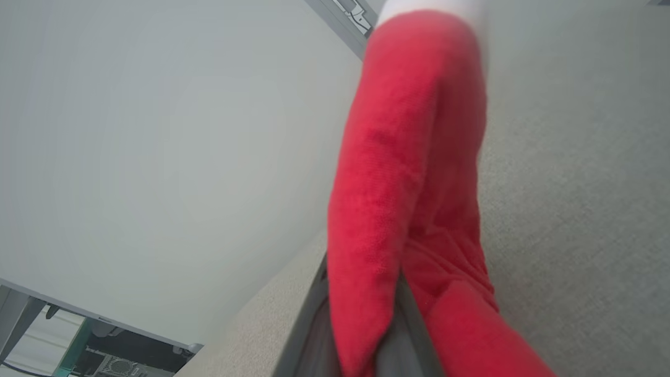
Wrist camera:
Which has the larger depth value, point (627, 72) or point (253, 236)?
Point (253, 236)
What's the depth of point (607, 260) in this frame (inches)?
6.2 inches
Looking at this photo, is point (62, 104) or point (654, 127) farther from where the picture was taken?
Point (62, 104)
I'd like the distance from the camera to point (605, 136). Measure in inches.
7.9 inches
I need to know if point (119, 113) is closer than 30 inches to the camera.
Yes
I'd like to know the distance between point (627, 72) and point (654, 127). Measure in inches.
2.8 inches
